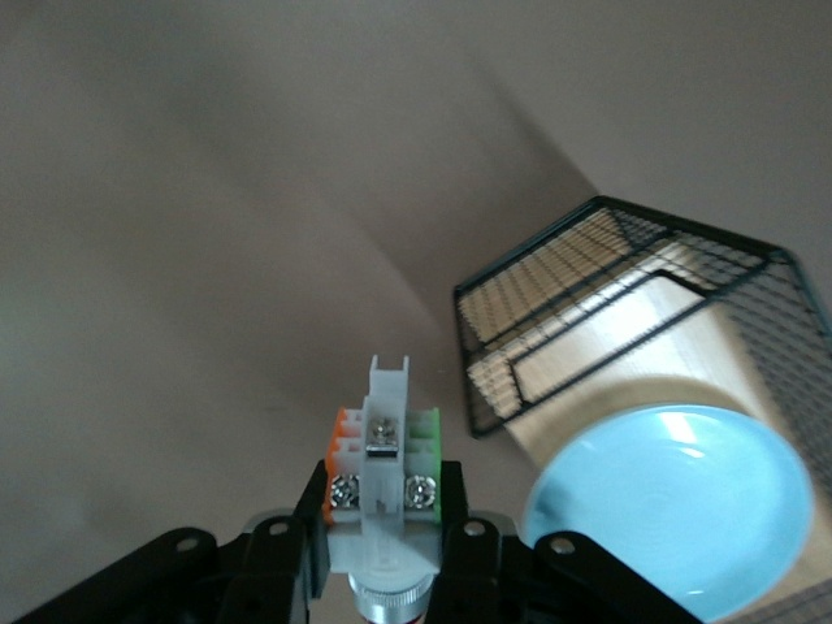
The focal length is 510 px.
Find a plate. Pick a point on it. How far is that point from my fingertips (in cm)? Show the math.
Where the fingertips would meet: pixel (388, 508), depth ≈ 16.4 cm
Plate: pixel (692, 493), depth ≈ 34.5 cm
Forward = object depth - fingertip depth = 34.5 - 16.4 = 18.1 cm
Right of the fingertips ≈ 19.8 cm
Down from the fingertips ≈ 5.9 cm
Straight-line distance = √(forward² + right² + down²) = √(18.1² + 19.8² + 5.9²) = 27.5 cm
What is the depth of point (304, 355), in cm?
49.9
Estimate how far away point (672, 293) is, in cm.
30.5
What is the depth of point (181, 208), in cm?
45.8
